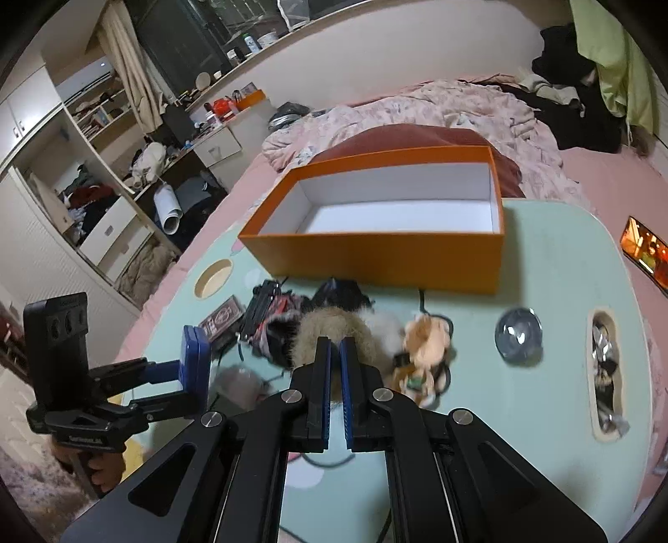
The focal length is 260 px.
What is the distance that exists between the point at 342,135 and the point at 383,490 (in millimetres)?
752

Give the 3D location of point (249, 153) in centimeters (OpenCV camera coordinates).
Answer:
(-44.3, -69.3, 124.3)

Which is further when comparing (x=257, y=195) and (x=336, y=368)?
(x=257, y=195)

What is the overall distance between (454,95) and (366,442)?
1043 mm

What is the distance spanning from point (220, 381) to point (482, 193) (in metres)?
0.322

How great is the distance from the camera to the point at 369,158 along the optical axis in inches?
10.01

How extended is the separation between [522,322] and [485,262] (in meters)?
0.047

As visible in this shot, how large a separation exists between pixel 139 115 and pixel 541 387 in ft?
7.699

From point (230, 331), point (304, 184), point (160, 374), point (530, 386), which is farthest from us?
point (304, 184)

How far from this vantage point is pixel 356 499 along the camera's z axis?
118 mm

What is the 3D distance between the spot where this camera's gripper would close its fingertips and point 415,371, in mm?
52

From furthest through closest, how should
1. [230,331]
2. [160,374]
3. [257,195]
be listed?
[257,195] → [230,331] → [160,374]

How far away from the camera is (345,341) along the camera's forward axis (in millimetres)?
120

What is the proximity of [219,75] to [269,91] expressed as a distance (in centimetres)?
44.6

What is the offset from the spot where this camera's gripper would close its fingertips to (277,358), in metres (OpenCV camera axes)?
(-0.036, 0.014, 0.031)

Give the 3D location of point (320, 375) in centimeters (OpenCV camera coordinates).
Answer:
(-0.4, 3.7, 9.7)

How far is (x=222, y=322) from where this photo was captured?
9.69 inches

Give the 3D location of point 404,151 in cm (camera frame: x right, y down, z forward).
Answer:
(7.4, -13.0, 23.1)

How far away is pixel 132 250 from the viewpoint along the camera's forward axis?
4.647 ft

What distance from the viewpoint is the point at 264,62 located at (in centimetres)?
104.6

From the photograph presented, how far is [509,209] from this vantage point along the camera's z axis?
206 millimetres

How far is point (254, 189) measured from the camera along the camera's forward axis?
0.976 metres

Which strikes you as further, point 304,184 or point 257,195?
point 257,195

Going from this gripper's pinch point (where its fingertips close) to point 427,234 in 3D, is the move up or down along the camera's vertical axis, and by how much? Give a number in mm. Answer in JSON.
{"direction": "up", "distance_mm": 65}

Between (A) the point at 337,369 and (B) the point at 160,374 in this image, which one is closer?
(A) the point at 337,369

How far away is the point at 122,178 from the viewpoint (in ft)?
4.493

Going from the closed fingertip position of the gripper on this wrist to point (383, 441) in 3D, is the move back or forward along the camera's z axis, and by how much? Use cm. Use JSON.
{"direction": "back", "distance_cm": 6.2}
